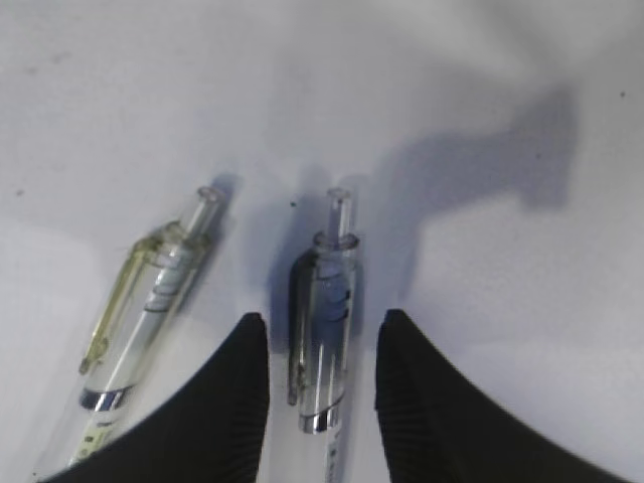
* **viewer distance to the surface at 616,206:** 12 cm.
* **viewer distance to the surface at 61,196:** 11 cm.
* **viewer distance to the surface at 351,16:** 10 cm.
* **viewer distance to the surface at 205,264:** 12 cm.
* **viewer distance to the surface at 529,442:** 7 cm.
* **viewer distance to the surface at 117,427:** 13 cm.
